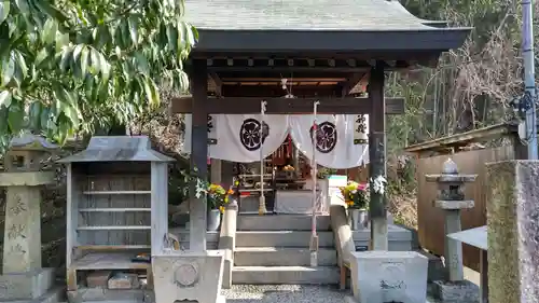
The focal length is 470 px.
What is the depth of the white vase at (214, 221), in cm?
737.1
